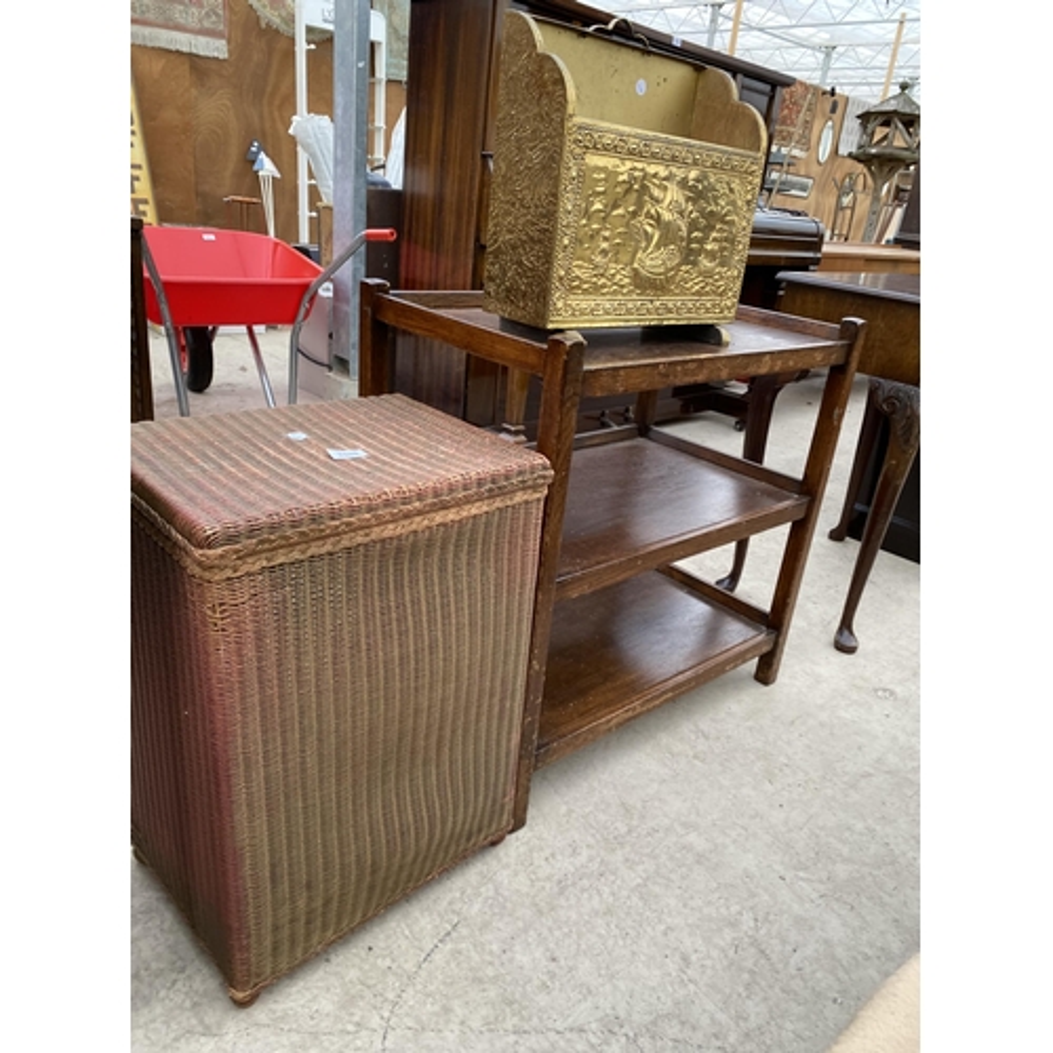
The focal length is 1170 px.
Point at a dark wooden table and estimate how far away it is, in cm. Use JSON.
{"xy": [885, 394], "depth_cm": 215.3}
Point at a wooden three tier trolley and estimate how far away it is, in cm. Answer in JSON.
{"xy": [634, 504], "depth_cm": 188.6}
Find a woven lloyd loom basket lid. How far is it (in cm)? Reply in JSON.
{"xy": [316, 474], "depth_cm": 133.4}
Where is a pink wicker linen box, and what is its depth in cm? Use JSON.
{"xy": [325, 662], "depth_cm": 131.8}
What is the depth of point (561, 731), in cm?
170.4
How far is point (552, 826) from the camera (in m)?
1.703
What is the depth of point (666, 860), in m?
1.667
